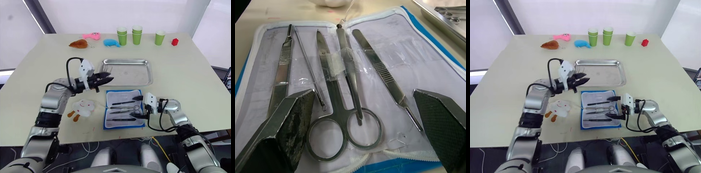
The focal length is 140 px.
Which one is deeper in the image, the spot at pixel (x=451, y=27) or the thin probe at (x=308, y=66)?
That's the spot at pixel (x=451, y=27).
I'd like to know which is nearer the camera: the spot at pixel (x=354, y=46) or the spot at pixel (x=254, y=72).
The spot at pixel (x=254, y=72) is in front.
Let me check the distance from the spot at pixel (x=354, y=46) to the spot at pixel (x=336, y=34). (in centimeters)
Approximately 3 cm.
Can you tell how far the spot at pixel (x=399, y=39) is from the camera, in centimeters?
Somewhere near 14 cm.
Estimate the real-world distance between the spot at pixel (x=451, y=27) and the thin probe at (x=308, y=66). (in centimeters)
They're about 15 cm apart.
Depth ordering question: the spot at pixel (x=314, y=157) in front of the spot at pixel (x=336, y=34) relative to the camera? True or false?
true
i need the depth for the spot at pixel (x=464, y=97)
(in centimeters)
I'd say 10 cm.
